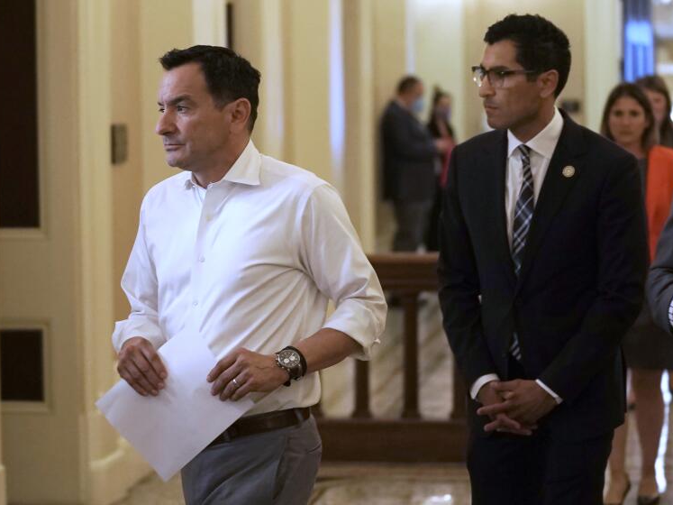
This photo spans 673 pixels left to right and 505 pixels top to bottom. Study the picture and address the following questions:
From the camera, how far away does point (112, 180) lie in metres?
5.76

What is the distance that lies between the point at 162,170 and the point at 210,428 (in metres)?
3.54

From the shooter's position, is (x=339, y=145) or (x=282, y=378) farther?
(x=339, y=145)

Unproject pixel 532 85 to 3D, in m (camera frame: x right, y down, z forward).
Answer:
(0.48, -0.41, 3.27)

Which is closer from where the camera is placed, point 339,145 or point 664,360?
point 664,360

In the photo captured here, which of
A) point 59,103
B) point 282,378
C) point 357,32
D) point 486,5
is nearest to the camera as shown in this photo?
point 282,378

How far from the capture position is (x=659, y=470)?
6094mm

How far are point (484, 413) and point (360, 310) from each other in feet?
2.00

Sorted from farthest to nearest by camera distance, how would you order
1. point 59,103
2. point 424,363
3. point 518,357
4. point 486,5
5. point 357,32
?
point 486,5 → point 357,32 → point 424,363 → point 59,103 → point 518,357

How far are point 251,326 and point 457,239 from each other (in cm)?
83

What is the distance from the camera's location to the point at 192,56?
2753mm

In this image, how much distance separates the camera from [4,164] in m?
5.51

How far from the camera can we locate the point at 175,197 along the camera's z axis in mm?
2874

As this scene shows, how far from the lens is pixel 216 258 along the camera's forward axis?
9.07 feet

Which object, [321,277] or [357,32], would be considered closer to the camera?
[321,277]

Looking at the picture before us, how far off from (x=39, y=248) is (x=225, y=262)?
284 centimetres

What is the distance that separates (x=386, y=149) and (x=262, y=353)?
10.3 meters

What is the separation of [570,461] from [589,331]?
1.02 feet

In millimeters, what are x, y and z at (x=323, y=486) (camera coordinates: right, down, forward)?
(-55, 1021, 5817)

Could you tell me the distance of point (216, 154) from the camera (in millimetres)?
2790

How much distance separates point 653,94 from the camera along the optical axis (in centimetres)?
700

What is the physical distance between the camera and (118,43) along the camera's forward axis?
583cm

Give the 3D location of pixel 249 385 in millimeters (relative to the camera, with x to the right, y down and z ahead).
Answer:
(-170, 258, 2590)
